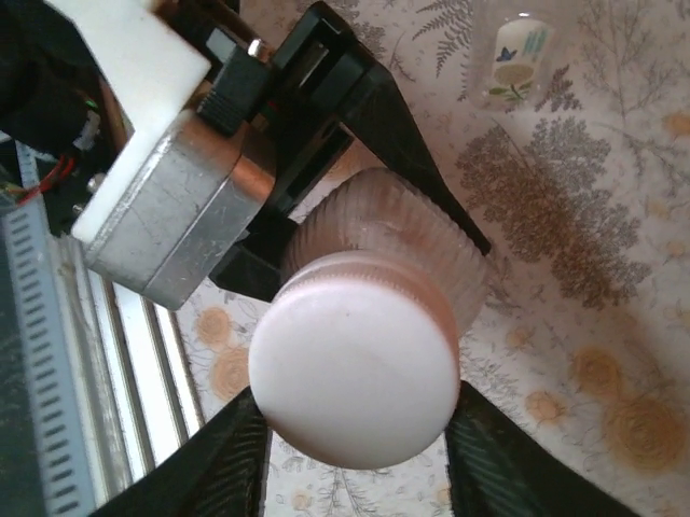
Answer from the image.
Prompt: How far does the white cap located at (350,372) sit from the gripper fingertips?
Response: The white cap located at (350,372) is 1.9 cm away.

